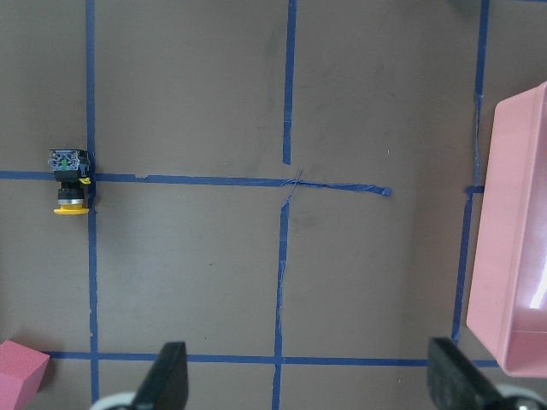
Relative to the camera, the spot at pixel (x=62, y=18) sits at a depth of 46.8 centimeters.
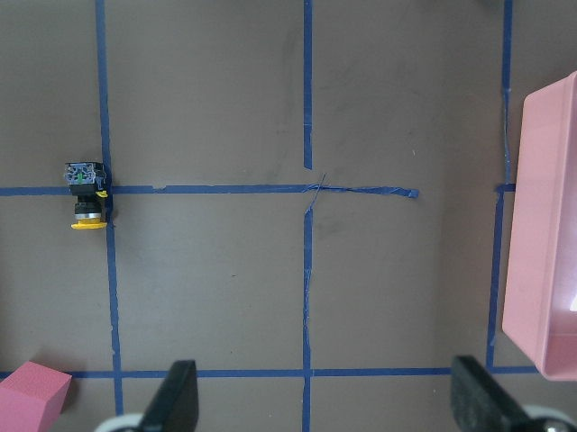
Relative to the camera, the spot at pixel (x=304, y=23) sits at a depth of 48.3 centimeters.
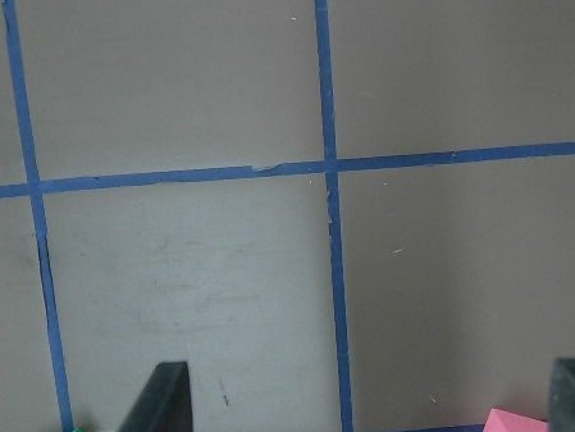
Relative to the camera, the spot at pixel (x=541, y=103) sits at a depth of 46.4 centimeters.
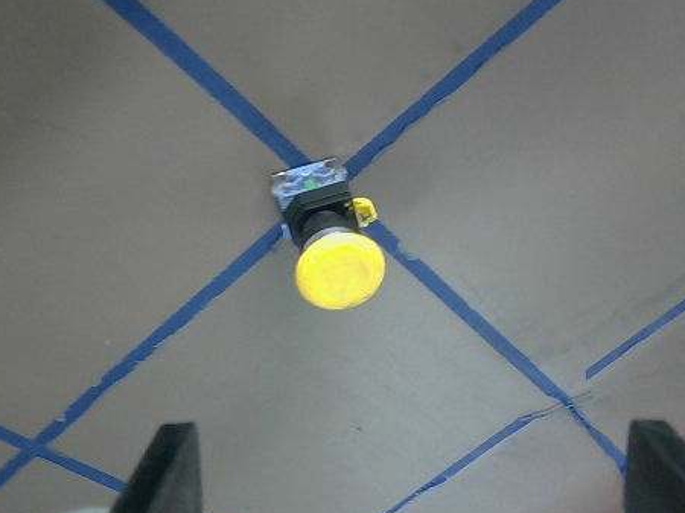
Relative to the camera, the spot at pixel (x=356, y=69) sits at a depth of 32.5 centimeters.
